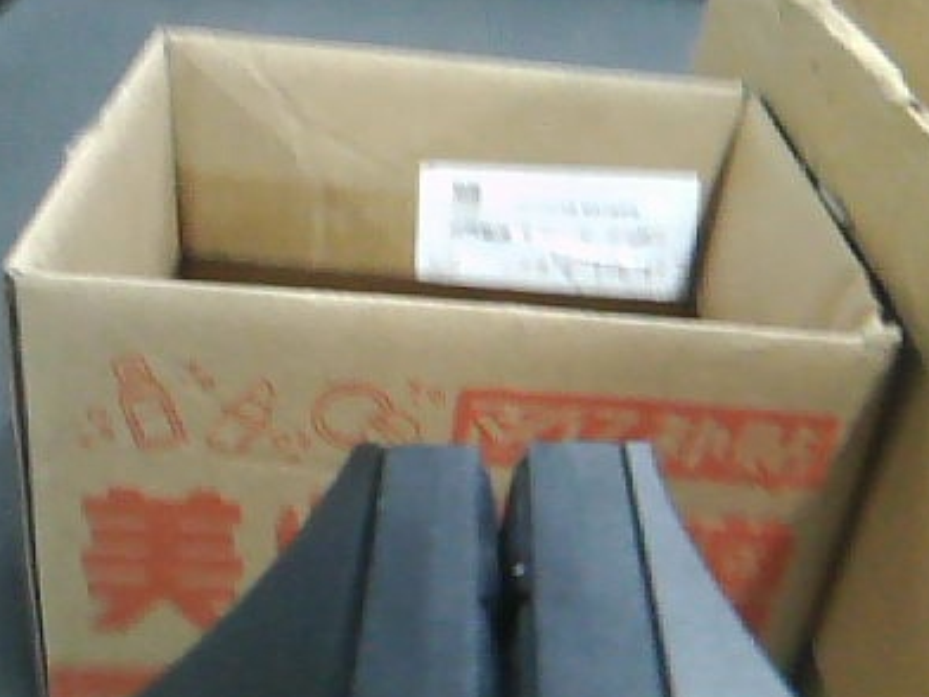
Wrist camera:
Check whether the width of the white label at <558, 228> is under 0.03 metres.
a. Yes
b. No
b. No
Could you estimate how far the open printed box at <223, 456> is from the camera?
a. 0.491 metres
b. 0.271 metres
b. 0.271 metres
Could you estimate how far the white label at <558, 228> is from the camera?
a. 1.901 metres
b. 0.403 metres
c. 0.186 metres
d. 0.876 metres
b. 0.403 metres
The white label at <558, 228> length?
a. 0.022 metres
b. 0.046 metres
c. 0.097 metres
c. 0.097 metres
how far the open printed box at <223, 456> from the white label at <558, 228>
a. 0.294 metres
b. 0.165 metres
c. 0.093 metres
b. 0.165 metres
